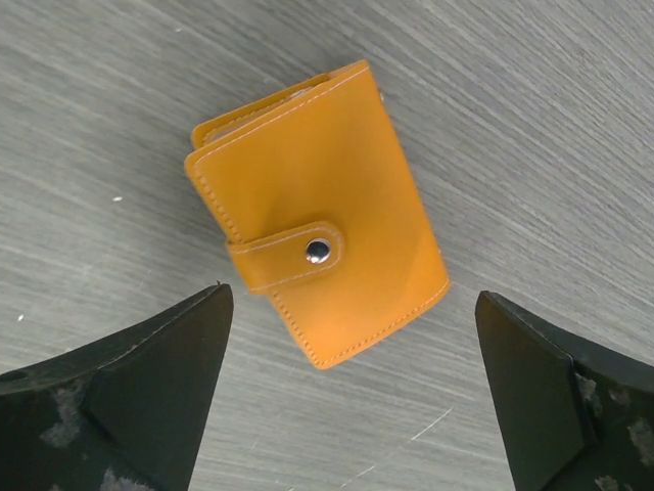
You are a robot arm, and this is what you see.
Hey, is the orange-tan bifold card holder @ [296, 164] within 0.9 inches of your fingertips right now? (Y/N)

N.

